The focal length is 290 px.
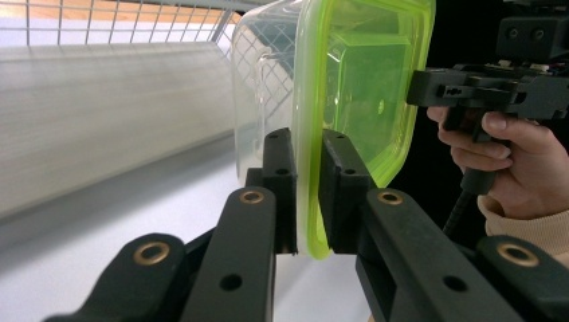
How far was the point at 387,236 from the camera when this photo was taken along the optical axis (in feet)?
0.206

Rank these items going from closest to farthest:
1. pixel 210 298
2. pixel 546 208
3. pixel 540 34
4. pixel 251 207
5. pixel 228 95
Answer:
pixel 210 298 < pixel 251 207 < pixel 540 34 < pixel 546 208 < pixel 228 95

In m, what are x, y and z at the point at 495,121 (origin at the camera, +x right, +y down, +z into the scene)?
(0.152, -0.029, 0.208)

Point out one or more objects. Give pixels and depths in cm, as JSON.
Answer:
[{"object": "container", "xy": [363, 74], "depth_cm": 18.9}]

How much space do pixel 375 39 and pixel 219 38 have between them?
1.166ft

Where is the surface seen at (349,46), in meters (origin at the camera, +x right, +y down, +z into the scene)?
(0.040, -0.071, 0.179)

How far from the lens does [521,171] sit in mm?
248

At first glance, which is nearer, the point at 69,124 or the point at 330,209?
the point at 330,209

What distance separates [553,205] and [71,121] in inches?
17.54

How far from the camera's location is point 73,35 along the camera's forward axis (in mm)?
316

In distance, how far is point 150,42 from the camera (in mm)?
382

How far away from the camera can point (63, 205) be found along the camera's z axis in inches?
9.38

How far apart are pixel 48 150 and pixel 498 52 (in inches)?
15.47

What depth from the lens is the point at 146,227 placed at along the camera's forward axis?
269 mm

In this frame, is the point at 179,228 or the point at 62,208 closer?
the point at 62,208

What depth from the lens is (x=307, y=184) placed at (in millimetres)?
106

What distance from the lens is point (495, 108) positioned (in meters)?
0.205

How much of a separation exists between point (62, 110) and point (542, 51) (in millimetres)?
406
